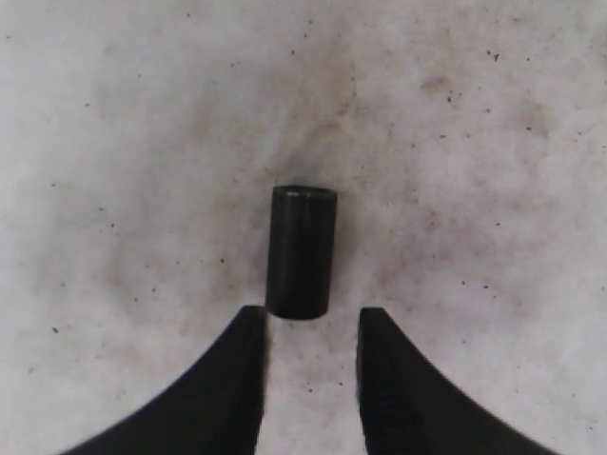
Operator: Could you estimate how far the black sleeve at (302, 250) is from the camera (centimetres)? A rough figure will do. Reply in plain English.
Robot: Looking through the camera, the black sleeve at (302, 250) is about 12 cm away.
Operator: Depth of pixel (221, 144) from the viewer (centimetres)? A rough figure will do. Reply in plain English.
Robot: The distance from the camera to pixel (221, 144) is 13 cm.
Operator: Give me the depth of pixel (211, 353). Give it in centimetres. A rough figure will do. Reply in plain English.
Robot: The depth of pixel (211, 353) is 9 cm.
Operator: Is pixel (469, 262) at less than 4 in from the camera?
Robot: no
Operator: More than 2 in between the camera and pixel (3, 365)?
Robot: yes
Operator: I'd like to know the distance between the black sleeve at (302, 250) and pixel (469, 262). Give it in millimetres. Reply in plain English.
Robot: The Euclidean distance from the black sleeve at (302, 250) to pixel (469, 262) measures 55 mm.
